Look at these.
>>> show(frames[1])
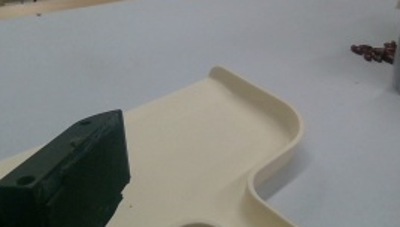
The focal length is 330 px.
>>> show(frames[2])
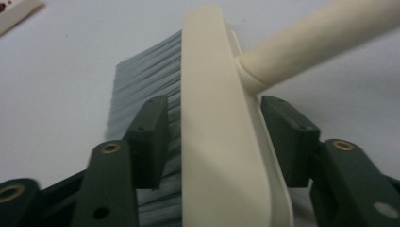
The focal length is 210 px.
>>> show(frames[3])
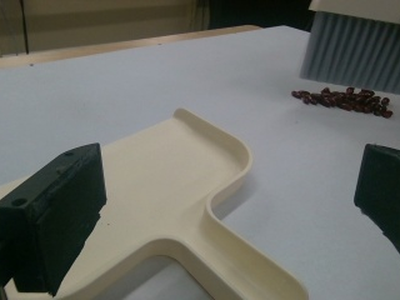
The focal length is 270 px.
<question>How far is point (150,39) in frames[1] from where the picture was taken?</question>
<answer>approx. 32.5 centimetres</answer>
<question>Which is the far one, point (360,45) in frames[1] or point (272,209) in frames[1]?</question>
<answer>point (360,45) in frames[1]</answer>
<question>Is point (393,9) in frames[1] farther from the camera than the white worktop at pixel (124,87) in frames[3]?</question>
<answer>yes</answer>
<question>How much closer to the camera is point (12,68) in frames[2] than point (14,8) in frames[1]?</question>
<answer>18.7 centimetres</answer>
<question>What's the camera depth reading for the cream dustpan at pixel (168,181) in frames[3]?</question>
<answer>approx. 19.3 centimetres</answer>
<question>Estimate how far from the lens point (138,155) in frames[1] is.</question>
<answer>approx. 19.3 centimetres</answer>
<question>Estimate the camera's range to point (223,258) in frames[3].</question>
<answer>approx. 14.9 centimetres</answer>
